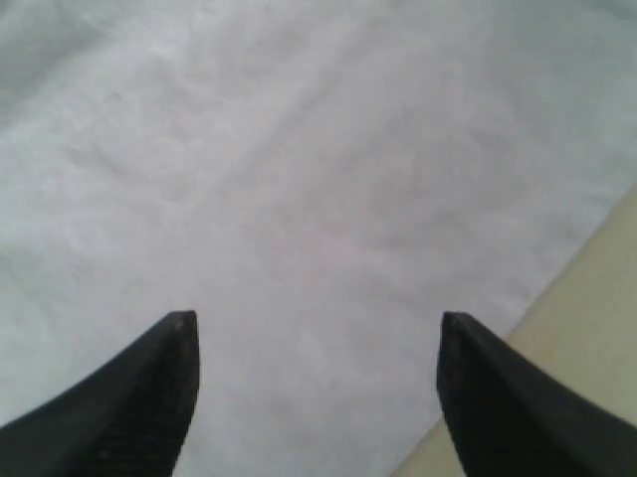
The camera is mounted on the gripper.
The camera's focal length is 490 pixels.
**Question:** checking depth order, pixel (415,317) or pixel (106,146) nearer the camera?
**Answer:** pixel (415,317)

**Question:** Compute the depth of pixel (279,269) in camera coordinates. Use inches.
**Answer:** 7.4 inches

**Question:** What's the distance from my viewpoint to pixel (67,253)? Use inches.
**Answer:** 8.0 inches

